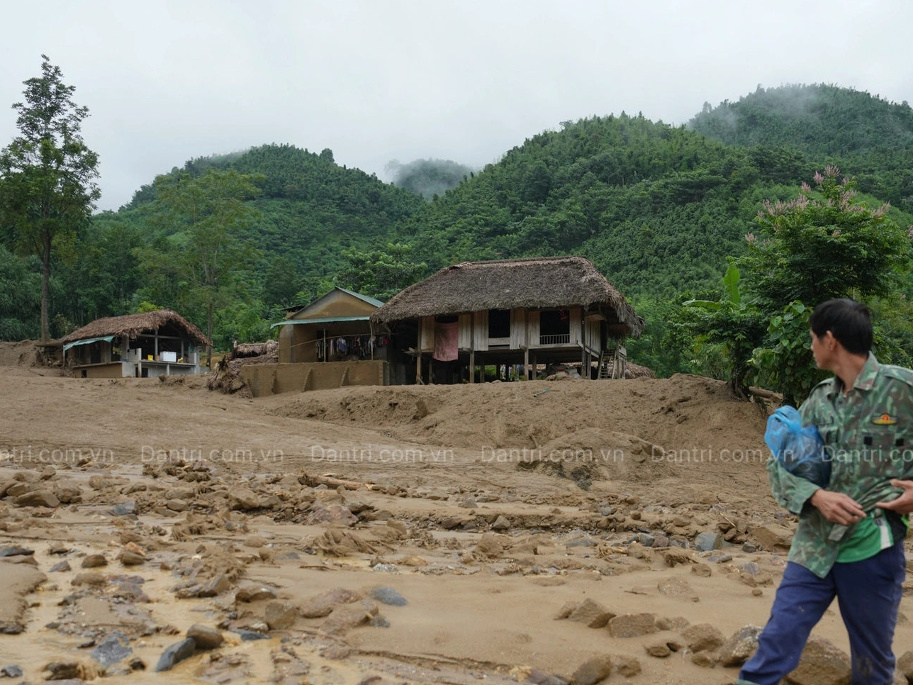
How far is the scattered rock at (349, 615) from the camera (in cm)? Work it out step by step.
Edge pixels: (323, 631), (374, 600)
True size ≈ 30.8 cm
Size in pixels = sqrt((374 - 323)^2 + (631 - 600)^2) = 60 px
Focal length ≈ 780 px
Depth = focal length * true size / size in pixels = 780 * 30.8 / 60 = 400.4 cm
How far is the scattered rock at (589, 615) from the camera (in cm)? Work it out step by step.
Edge pixels: (577, 606), (605, 625)
True size ≈ 17.8 cm
Size in pixels = sqrt((605 - 577)^2 + (625 - 606)^2) = 34 px
Depth = focal length * true size / size in pixels = 780 * 17.8 / 34 = 408.4 cm
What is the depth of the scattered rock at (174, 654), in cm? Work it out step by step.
Edge pixels: (154, 668), (195, 641)
True size ≈ 22.3 cm
Size in pixels = sqrt((195 - 154)^2 + (668 - 641)^2) = 49 px
Depth = focal length * true size / size in pixels = 780 * 22.3 / 49 = 355.0 cm
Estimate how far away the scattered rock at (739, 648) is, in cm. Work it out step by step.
Edge pixels: (759, 627), (722, 665)
True size ≈ 23.9 cm
Size in pixels = sqrt((759 - 722)^2 + (665 - 627)^2) = 53 px
Depth = focal length * true size / size in pixels = 780 * 23.9 / 53 = 351.7 cm
